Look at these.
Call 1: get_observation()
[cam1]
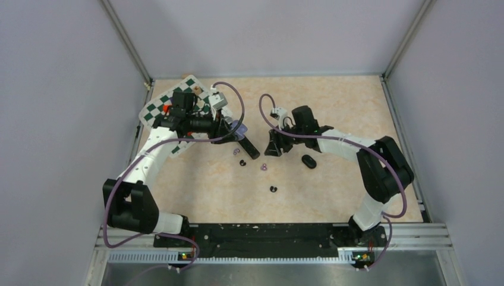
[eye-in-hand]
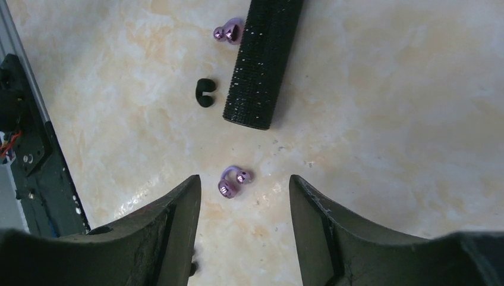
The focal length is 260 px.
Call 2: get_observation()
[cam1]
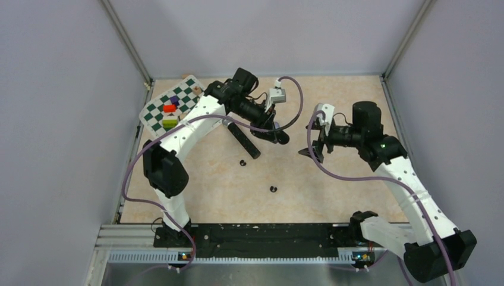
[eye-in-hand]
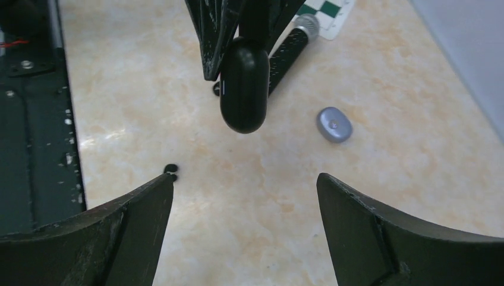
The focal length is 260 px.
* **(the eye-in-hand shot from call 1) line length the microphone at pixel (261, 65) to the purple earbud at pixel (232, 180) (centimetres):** 10.4
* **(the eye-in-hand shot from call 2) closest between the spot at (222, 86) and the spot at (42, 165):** spot at (222, 86)
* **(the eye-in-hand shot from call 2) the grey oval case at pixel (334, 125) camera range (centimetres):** 41.7
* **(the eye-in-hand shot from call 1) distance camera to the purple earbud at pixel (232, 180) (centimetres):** 23.3
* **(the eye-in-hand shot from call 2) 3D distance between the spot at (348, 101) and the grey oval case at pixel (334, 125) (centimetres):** 7.8
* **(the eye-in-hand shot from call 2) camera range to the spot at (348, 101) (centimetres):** 46.5
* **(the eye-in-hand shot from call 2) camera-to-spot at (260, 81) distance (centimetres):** 16.9
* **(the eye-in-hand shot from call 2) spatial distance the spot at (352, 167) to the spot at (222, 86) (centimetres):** 31.8
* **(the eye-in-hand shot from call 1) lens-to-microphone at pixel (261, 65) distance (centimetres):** 18.7
